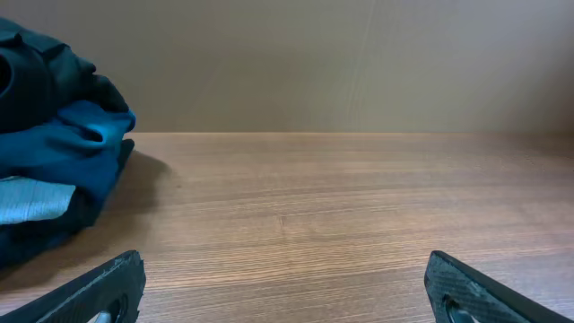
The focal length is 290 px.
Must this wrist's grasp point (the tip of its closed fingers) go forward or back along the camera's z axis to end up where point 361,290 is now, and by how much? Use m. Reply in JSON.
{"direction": "forward", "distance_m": 0.203}

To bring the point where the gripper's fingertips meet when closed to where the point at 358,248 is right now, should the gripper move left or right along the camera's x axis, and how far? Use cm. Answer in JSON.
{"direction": "right", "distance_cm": 8.6}

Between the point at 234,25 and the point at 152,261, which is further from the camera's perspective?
the point at 234,25

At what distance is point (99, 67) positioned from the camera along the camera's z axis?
19.93 inches

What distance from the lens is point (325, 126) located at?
25.54 inches

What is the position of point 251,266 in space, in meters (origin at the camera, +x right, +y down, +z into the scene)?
(-0.039, 0.113, 0.313)

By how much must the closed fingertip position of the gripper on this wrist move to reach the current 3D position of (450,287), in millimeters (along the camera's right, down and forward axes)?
(47, 2, -14)

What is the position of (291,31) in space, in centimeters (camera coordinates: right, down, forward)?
(0.7, -23.7, 52.7)

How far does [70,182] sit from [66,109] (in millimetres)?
83

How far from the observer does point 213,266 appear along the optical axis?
1.011 feet

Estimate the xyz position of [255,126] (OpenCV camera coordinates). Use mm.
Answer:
(-70, -75, 619)

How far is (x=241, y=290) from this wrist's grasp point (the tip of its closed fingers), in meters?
0.218

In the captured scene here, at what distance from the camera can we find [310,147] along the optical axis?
578 millimetres

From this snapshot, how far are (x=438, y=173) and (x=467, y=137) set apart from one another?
24.5 centimetres

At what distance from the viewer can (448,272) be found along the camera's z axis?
82mm

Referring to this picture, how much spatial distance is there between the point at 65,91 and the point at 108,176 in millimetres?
105

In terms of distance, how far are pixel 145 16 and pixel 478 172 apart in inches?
25.65

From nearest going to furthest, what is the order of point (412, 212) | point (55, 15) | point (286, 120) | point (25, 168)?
1. point (25, 168)
2. point (412, 212)
3. point (55, 15)
4. point (286, 120)

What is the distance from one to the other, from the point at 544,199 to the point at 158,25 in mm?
711

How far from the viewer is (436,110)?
67.5 cm

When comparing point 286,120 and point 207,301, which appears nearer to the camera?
point 207,301

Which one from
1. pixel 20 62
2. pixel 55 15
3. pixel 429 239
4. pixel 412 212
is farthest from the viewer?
pixel 55 15

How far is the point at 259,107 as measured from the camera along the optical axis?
1.958 ft

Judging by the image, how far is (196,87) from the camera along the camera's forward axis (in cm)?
55.4

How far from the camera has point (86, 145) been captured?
0.310 meters

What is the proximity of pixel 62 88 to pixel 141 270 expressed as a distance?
0.306m
